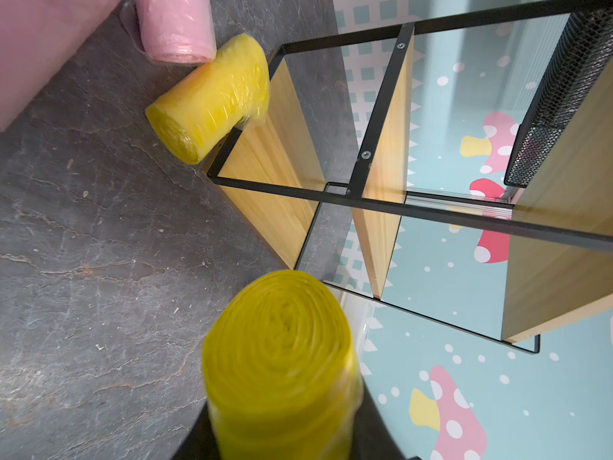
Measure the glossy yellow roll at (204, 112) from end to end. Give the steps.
Actual size ≈ 12.8 cm
Edge pixels: (165, 145), (266, 63)
Apparent size = sqrt((266 - 165)^2 + (145 - 63)^2) = 130 px
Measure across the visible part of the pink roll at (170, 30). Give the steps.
Actual size ≈ 5.4 cm
Edge pixels: (140, 30), (213, 30)
Apparent size = 213 - 140 = 73 px
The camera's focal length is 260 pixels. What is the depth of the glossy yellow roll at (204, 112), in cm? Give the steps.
Distance = focal length * actual size / apparent size = 260 * 12.8 / 130 = 25.6 cm
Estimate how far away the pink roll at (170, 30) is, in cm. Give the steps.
Distance = focal length * actual size / apparent size = 260 * 5.4 / 73 = 19.2 cm
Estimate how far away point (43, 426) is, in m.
0.194
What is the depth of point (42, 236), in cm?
17.6
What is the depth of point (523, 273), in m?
0.325
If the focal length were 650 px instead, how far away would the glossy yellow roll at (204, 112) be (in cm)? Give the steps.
Distance = focal length * actual size / apparent size = 650 * 12.8 / 130 = 64.0 cm
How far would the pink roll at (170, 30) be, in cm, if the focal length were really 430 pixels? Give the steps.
Distance = focal length * actual size / apparent size = 430 * 5.4 / 73 = 31.8 cm
